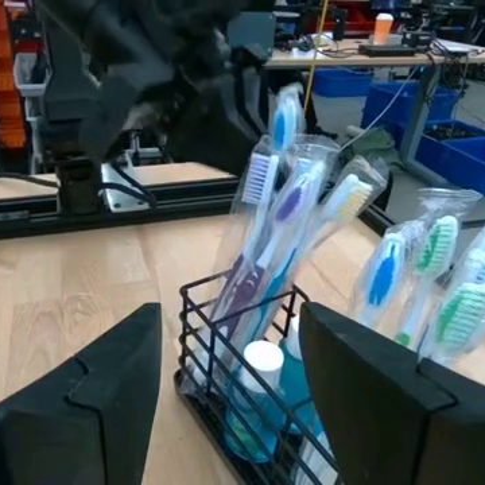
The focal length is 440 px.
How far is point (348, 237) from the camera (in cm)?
55.1
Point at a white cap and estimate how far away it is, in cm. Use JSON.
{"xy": [262, 352], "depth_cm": 24.6}
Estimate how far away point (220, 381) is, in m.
0.29
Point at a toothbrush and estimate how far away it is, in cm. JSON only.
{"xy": [381, 282], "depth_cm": 17.2}
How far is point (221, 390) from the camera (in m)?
0.28
